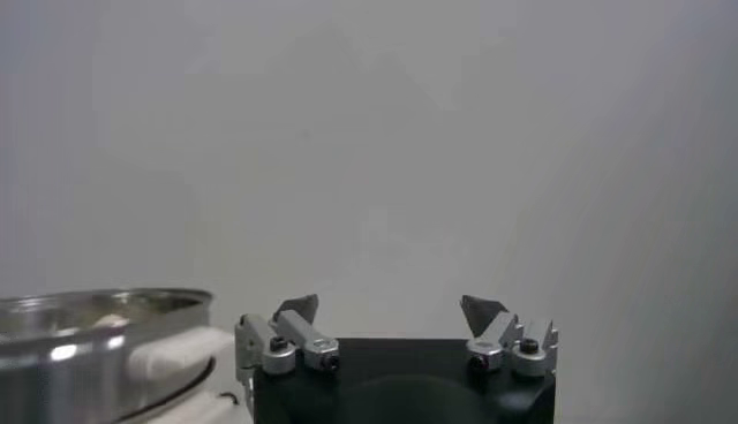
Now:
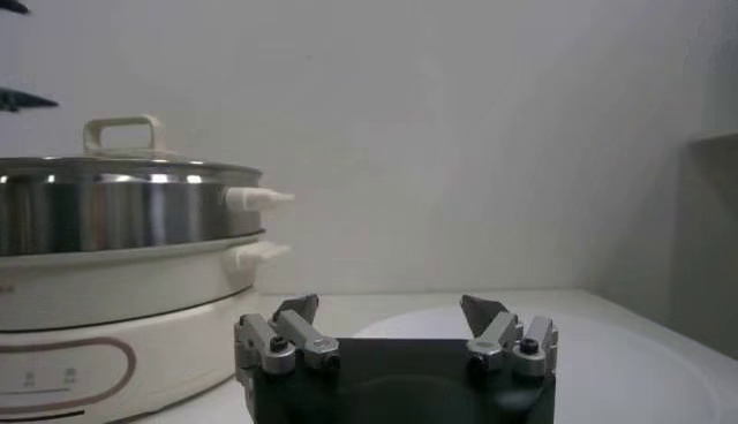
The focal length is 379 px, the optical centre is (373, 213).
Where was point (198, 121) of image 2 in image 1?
[190, 205]
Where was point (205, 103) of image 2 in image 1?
[198, 186]
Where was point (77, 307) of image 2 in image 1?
out of view
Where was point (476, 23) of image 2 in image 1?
[494, 93]
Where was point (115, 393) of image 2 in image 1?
out of view
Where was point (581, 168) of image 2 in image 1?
[634, 264]
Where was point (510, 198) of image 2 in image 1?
[541, 299]
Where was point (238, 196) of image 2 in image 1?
[142, 362]
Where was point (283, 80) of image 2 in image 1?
[277, 161]
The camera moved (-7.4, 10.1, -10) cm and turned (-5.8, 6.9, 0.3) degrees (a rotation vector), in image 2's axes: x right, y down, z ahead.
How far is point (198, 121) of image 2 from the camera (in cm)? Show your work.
Same point in image 1: (190, 205)
Lens distortion: small
Without the rotation = (190, 205) rotated by (5.8, -6.9, -0.3) degrees = (128, 166)
Disparity in x = 128 - 198 = -70 px
Pixels from centre = 128 - 373 = -245 px
Depth = (focal length * move right - pixels from centre * move ahead) / disparity = (379 * (-7.4) - (-245) * (-10)) / (-70) = (-2804.6 - 2450) / (-70) = -5254.6 / (-70) = 75.1 cm
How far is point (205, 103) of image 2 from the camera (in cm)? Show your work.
Same point in image 1: (198, 186)
Lens distortion: small
Without the rotation = (198, 186) rotated by (5.8, -6.9, -0.3) degrees = (136, 145)
Disparity in x = 136 - 205 = -69 px
Pixels from centre = 136 - 373 = -237 px
Depth = (focal length * move right - pixels from centre * move ahead) / disparity = (379 * (-7.4) - (-237) * (-10)) / (-69) = (-2804.6 - 2370) / (-69) = -5174.6 / (-69) = 75.0 cm
